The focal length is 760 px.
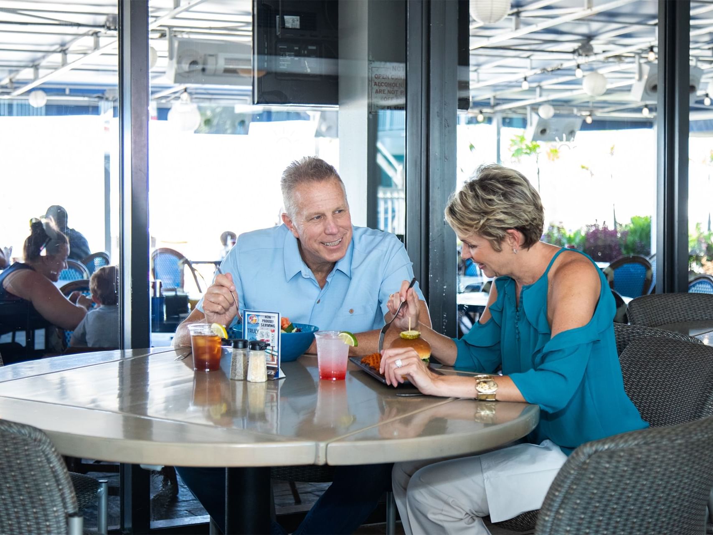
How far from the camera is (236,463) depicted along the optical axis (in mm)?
1279

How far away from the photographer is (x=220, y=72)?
125 inches

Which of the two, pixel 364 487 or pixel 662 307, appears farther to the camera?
pixel 662 307

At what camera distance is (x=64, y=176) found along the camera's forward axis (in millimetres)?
3012

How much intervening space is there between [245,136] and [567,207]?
1641 mm

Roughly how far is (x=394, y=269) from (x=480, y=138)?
46.1 inches

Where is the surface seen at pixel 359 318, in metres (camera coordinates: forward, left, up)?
(2.52, -0.01, -0.17)

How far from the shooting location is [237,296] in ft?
7.64

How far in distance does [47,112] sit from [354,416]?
2.11 m

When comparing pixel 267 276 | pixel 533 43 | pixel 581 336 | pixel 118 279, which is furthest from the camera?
pixel 533 43

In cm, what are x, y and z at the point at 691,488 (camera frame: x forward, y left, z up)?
(122, -54, -35)

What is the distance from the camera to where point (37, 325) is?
119 inches

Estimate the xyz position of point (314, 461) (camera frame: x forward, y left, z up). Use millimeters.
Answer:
(1301, 72, -331)

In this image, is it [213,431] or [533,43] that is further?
[533,43]

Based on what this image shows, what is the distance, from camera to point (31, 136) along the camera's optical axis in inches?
117

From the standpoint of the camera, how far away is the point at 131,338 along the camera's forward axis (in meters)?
3.00

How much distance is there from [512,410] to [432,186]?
1804 mm

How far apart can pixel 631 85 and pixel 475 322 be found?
5.01ft

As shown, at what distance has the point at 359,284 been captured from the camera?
2.52 m

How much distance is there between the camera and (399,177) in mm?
3330

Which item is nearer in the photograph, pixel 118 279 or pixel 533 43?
pixel 118 279

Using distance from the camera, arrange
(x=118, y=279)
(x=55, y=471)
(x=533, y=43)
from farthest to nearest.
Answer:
1. (x=533, y=43)
2. (x=118, y=279)
3. (x=55, y=471)

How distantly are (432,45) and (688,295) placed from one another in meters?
1.50
